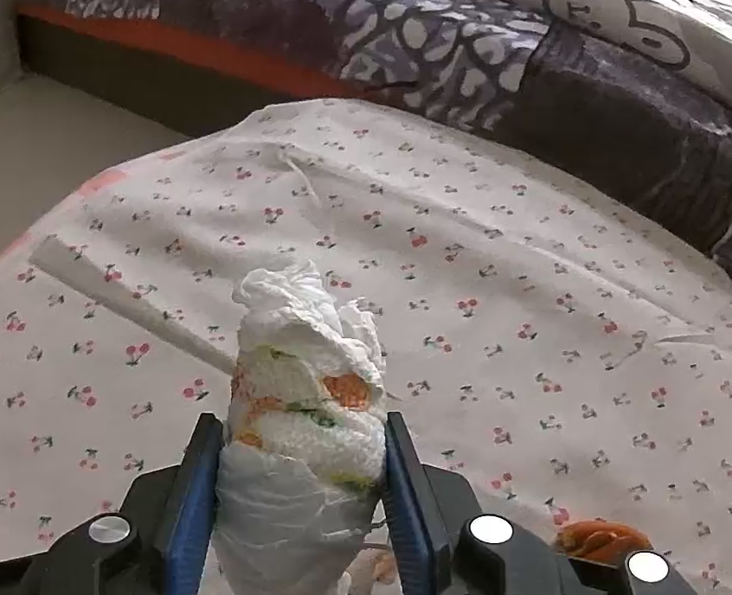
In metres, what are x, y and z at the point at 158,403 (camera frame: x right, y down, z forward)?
(-0.114, 0.059, 0.276)

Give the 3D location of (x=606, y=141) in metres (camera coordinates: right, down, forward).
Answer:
(0.256, -0.162, 0.505)

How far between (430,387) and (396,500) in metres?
0.219

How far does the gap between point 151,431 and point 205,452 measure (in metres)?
0.188

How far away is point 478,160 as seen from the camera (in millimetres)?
482

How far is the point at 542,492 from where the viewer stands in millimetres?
276

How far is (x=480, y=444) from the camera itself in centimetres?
29.2

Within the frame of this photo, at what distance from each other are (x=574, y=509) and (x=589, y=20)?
0.586 meters

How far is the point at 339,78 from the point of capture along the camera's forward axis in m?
0.628

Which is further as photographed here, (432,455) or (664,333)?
(664,333)

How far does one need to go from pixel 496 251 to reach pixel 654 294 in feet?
0.478

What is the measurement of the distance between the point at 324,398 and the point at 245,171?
0.361 meters

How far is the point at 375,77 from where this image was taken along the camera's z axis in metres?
0.607

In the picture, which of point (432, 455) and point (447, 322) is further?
point (447, 322)

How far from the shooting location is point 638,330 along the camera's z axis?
1.193ft

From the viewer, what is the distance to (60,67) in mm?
1002

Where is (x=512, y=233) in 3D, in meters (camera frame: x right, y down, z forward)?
(0.116, -0.050, 0.410)

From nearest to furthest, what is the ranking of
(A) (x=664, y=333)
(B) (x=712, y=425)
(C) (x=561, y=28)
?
(B) (x=712, y=425)
(A) (x=664, y=333)
(C) (x=561, y=28)

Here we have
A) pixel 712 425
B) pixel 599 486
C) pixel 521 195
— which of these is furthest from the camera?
pixel 521 195

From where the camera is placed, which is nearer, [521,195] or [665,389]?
[665,389]

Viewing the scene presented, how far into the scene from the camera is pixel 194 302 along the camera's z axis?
326 millimetres

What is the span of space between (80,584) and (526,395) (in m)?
0.295

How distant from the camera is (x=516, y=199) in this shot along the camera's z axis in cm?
44.5
